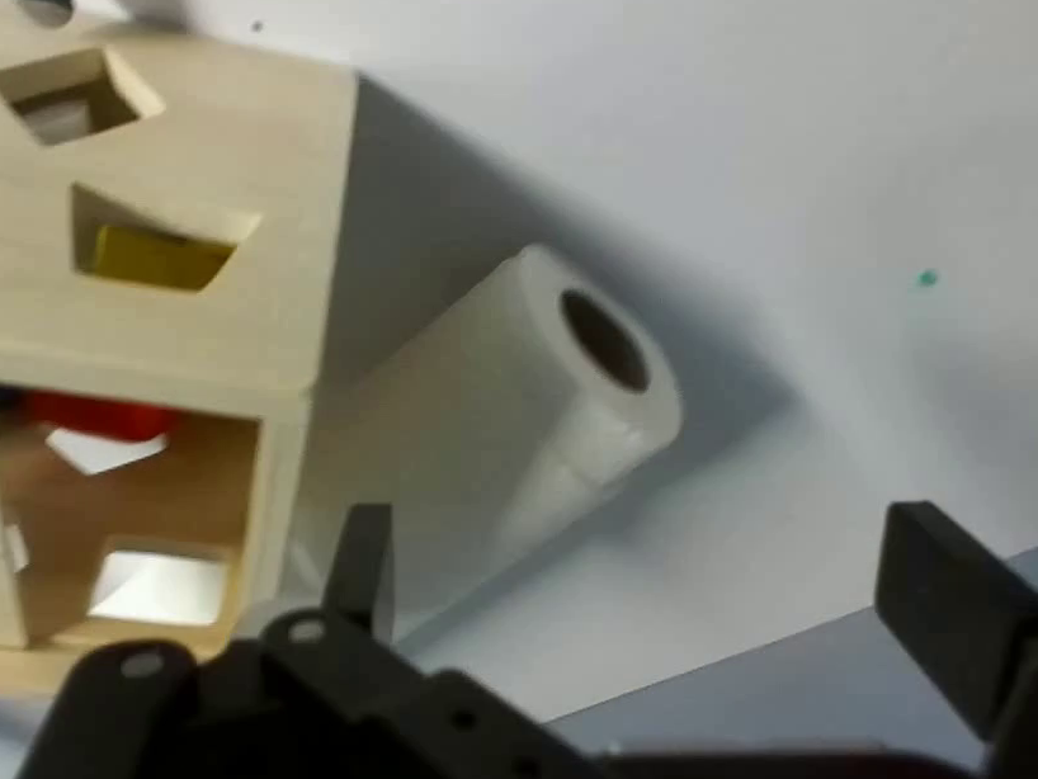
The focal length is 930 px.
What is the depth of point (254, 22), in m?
0.272
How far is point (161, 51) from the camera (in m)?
0.266
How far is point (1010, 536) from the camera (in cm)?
46.7
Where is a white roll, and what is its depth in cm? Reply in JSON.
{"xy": [462, 421], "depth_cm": 30.4}
